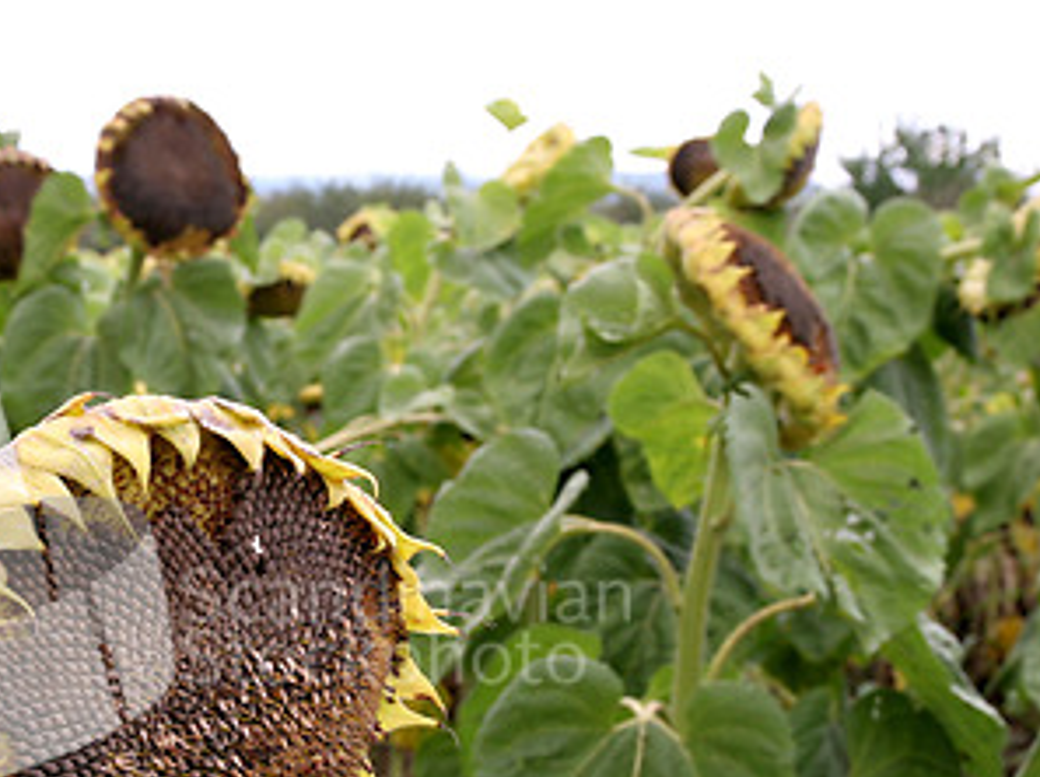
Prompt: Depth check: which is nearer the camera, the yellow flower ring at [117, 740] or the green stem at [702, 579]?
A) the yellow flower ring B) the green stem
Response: A)

